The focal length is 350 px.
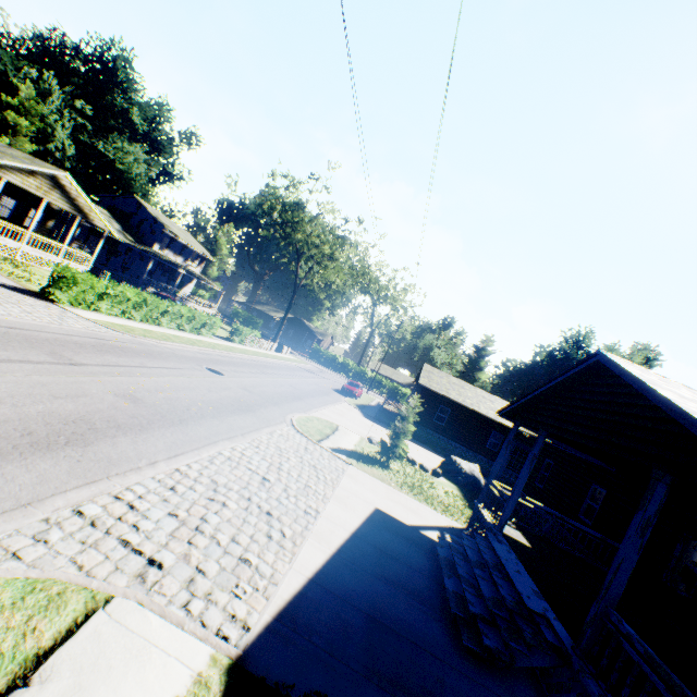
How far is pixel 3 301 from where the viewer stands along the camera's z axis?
1337cm

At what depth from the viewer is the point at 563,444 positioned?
1345cm

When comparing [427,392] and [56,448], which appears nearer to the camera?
[56,448]

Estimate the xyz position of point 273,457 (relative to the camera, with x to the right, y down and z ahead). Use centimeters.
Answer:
(-232, 340, 1084)

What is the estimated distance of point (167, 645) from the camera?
397 cm

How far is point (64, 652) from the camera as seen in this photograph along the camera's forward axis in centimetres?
344

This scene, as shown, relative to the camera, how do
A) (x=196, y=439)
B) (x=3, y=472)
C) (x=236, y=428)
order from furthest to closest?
(x=236, y=428) > (x=196, y=439) > (x=3, y=472)

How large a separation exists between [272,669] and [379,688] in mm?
1599

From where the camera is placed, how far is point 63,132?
44.3 metres

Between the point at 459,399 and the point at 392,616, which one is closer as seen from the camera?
the point at 392,616

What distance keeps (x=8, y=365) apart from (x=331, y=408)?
701 inches

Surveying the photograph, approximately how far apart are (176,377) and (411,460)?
41.6 ft

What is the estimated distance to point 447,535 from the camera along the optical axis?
456 inches

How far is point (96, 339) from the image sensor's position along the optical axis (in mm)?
14328

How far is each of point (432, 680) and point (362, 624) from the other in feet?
4.18

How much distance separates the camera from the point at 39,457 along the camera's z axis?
6043mm

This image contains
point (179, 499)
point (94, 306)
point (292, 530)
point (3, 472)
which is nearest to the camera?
point (3, 472)

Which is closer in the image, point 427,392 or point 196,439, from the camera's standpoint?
point 196,439

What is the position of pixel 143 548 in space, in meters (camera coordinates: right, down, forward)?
(-3.05, 2.97, 5.17)

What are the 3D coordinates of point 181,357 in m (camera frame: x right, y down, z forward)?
(-8.78, 0.49, 18.31)

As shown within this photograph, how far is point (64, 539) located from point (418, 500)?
38.5ft

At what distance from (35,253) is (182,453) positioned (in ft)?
83.7

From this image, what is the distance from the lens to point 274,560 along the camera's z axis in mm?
6352
